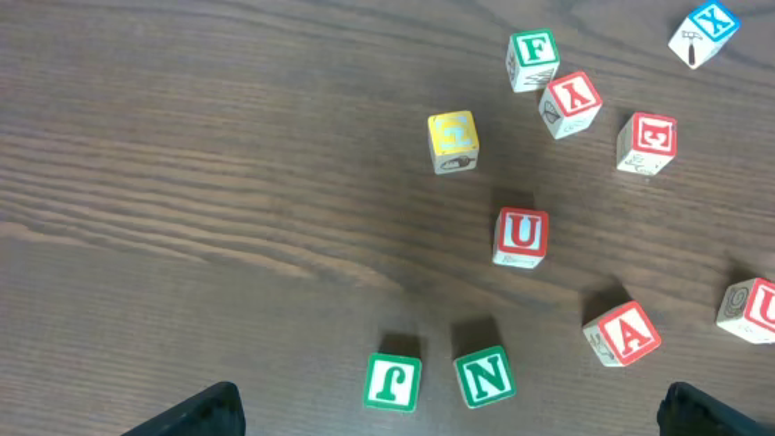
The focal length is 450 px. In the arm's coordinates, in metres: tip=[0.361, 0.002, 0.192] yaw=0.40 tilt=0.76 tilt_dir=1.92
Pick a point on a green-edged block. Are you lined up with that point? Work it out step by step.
Green-edged block: at (486, 379)
Spot straight below the gripper: (431, 397)
Gap right in the picture ~ 0.031 m
Gap up in the picture ~ 0.011 m
Picture right, in the arm's axes = (cos(yaw), sin(yaw)) = (cos(0.40), sin(0.40)) = (0.921, 0.389)
Picture up, in the arm's axes = (-sin(yaw), cos(yaw)) = (-0.389, 0.921)
Move = gap right * picture right + gap up * picture up = 0.031 * (0.921, 0.389) + 0.011 * (-0.389, 0.921) = (0.024, 0.022) m
Goal = tip + move = (0.361, 0.002) + (0.024, 0.022) = (0.385, 0.024) m
Length of the move = sqrt(0.024**2 + 0.022**2) = 0.033 m
Lined up (within 0.02 m)? 0.033 >= 0.02, so no
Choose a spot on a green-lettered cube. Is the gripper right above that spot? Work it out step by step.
Green-lettered cube: at (532, 50)
Spot straight below the gripper: (431, 397)
Gap right in the picture ~ 0.068 m
Gap up in the picture ~ 0.237 m
Picture right, in the arm's axes = (cos(yaw), sin(yaw)) = (cos(0.40), sin(0.40)) = (0.921, 0.389)
Picture up, in the arm's axes = (-sin(yaw), cos(yaw)) = (-0.389, 0.921)
Move = gap right * picture right + gap up * picture up = 0.068 * (0.921, 0.389) + 0.237 * (-0.389, 0.921) = (-0.030, 0.245) m
Goal = tip + move = (0.361, 0.002) + (-0.030, 0.245) = (0.331, 0.247) m
Length of the move = sqrt((-0.030)**2 + 0.245**2) = 0.247 m
Lined up (within 0.02 m)? 0.247 >= 0.02, so no
